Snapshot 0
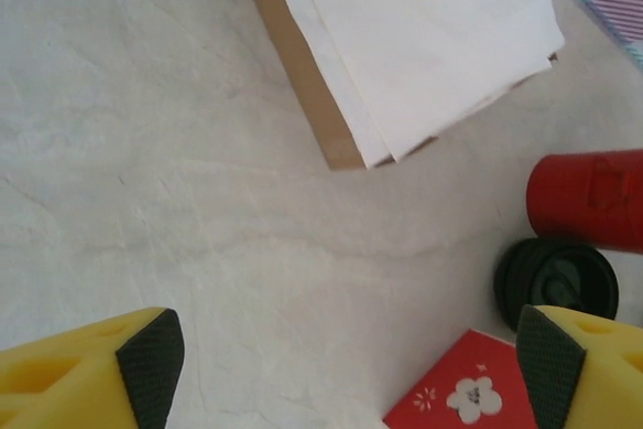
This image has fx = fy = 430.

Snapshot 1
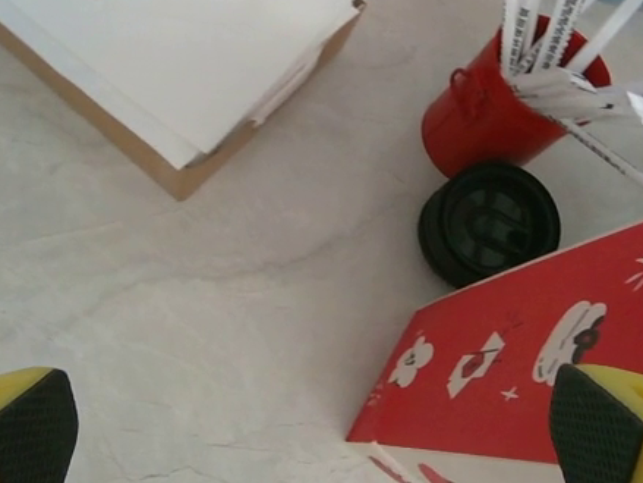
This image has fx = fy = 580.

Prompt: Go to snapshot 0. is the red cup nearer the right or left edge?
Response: Right.

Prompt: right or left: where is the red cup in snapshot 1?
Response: Right.

